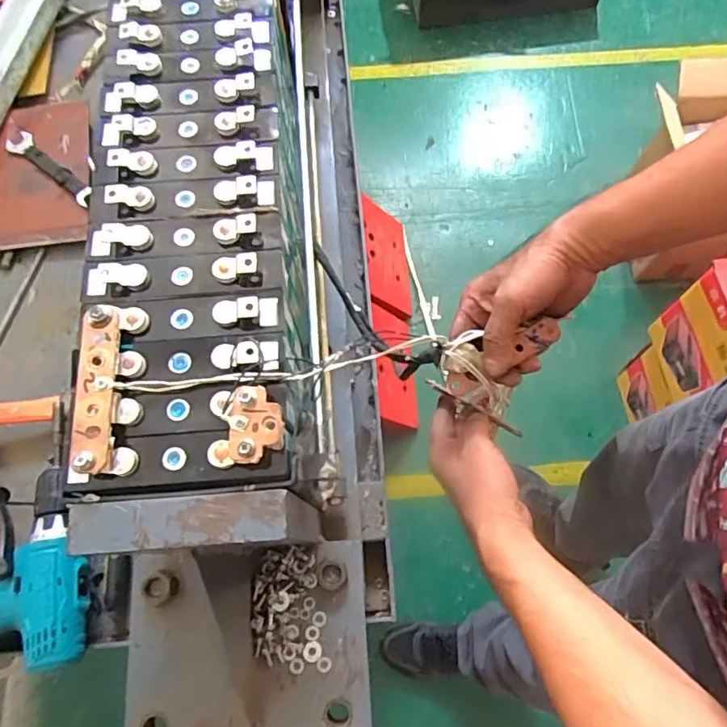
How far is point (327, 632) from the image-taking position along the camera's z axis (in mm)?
478

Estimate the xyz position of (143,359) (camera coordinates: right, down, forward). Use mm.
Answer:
(-140, -2, 362)

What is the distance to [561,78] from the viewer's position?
1687 millimetres

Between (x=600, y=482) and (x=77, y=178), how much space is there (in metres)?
0.85

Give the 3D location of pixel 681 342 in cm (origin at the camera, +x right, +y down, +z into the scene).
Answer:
(59.6, -3.8, 104.5)

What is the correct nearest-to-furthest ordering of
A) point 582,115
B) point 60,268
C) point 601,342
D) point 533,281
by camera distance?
point 533,281 → point 60,268 → point 601,342 → point 582,115

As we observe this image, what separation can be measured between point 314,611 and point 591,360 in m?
1.21

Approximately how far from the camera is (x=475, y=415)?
52.1 cm

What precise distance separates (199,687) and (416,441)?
87.8 centimetres

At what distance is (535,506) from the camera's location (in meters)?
1.16

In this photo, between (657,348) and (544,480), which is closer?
(657,348)

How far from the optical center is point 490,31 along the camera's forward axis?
175.9 cm

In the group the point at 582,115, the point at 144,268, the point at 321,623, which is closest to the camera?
the point at 144,268

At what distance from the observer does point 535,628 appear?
36.6 cm

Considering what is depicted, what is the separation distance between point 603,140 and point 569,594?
1570mm

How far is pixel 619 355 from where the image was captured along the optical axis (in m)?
1.46

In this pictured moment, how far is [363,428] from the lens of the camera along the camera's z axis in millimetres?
635

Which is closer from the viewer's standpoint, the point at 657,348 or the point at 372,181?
the point at 657,348

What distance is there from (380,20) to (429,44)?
0.16 m

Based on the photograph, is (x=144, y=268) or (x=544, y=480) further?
(x=544, y=480)

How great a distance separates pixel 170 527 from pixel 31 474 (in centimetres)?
41.2

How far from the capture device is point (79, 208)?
0.73 m

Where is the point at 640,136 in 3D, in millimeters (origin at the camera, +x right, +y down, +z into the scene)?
(794, -652, 1610)
